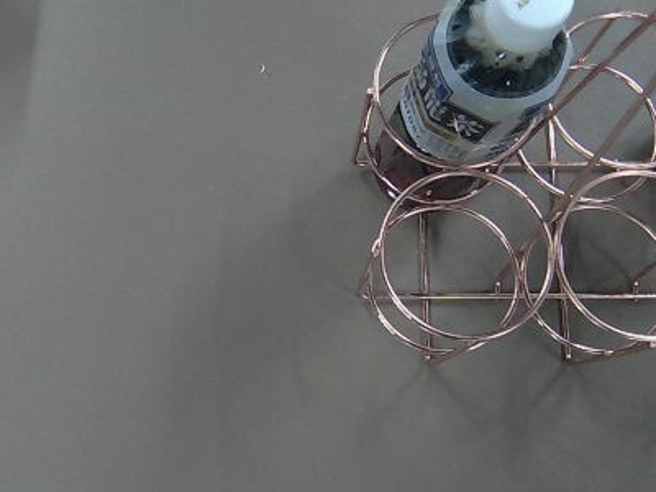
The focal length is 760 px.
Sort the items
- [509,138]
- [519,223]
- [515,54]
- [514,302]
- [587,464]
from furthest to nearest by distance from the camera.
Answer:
[519,223] → [587,464] → [514,302] → [509,138] → [515,54]

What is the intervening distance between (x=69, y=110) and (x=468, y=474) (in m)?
0.35

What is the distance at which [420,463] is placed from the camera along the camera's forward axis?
46.0 cm

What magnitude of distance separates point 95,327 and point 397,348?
7.49 inches

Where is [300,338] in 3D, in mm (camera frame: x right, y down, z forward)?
(-17, 58, 476)

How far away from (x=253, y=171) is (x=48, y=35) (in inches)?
6.74

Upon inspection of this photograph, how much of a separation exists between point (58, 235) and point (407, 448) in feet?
0.85

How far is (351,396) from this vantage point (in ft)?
1.54

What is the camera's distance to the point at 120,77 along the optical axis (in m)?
0.52

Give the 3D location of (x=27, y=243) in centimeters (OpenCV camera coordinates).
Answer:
(-19.4, -0.2, 48.3)

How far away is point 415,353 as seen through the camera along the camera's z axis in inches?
18.81

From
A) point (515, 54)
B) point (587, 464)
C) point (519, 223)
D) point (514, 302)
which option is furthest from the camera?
point (519, 223)

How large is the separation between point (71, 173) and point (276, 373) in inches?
7.41

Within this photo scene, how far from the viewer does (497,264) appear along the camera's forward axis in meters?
0.50

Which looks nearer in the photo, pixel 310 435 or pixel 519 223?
pixel 310 435

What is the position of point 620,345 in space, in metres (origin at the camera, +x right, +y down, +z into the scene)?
(0.183, 0.063, 0.486)

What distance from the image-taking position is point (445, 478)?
0.46 metres

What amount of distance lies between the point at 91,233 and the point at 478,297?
251 mm

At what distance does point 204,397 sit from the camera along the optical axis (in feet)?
1.52

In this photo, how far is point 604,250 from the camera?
1.642 feet

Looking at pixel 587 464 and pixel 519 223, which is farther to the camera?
pixel 519 223

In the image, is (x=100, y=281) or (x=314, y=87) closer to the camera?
(x=100, y=281)

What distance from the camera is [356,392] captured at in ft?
1.54
